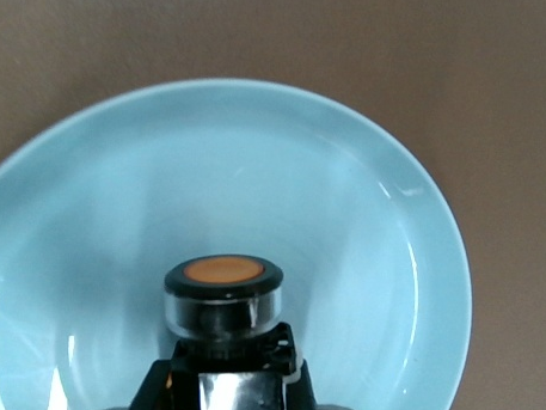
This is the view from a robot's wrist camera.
the plate near column 90, row 230 z distance from camera (cm): 14.4
point column 288, row 251 camera distance (cm): 16.6
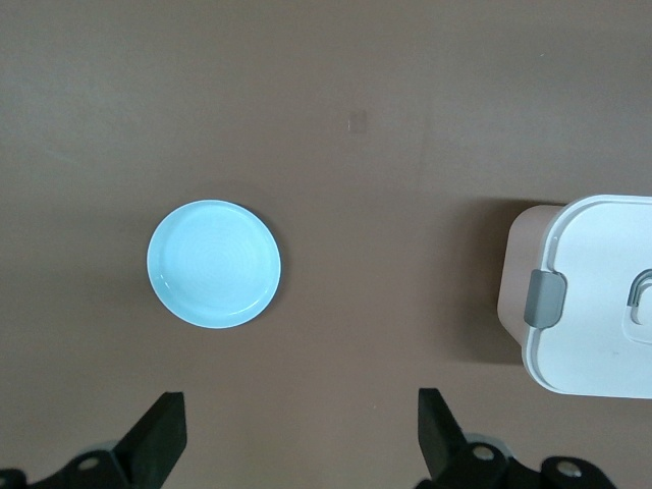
point column 397, row 311 z distance from camera (cm): 59.3
the box near column 596, row 305 camera distance (cm): 43.8
